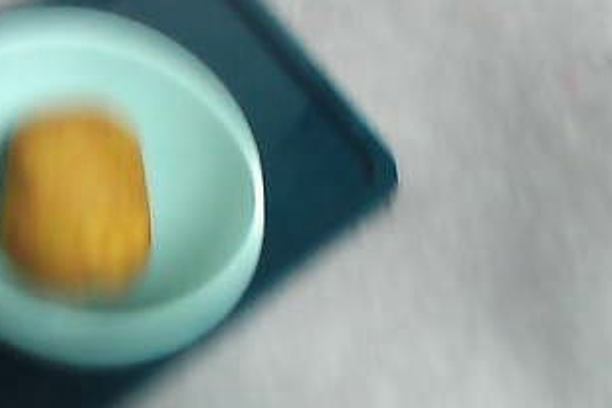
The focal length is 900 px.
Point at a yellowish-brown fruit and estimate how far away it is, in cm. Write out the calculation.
Pixel: (72, 226)
Opposite edges: (73, 107), (73, 294)
Apparent size = 294 - 107 = 187 px
True size: about 7.3 cm
Depth = focal length * true size / apparent size = 900 * 7.3 / 187 = 35.1 cm
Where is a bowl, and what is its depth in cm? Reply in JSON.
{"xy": [32, 58], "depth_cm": 33.9}
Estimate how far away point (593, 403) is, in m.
0.423
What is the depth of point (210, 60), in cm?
42.1
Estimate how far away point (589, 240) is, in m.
0.466
